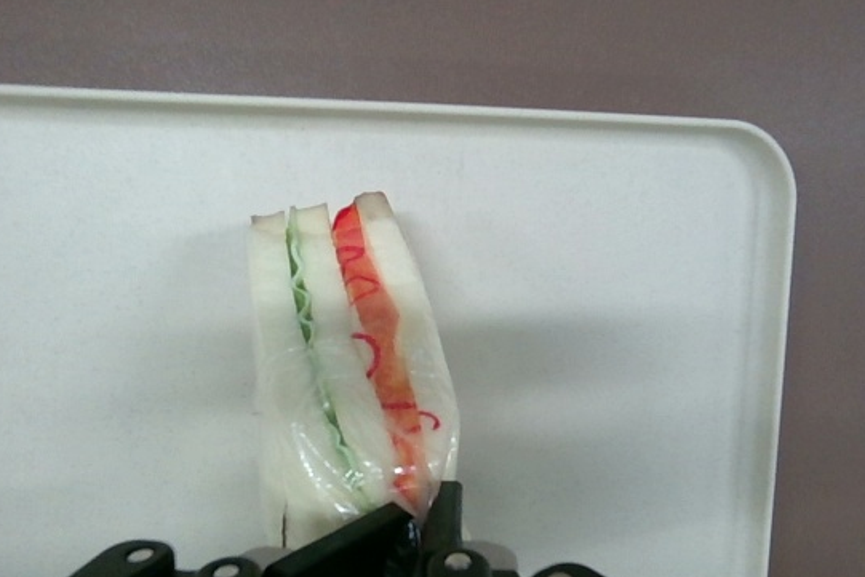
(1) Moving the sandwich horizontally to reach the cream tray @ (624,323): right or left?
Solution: right
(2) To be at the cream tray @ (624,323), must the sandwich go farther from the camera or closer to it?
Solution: farther
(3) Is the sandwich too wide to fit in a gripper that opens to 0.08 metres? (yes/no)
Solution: no
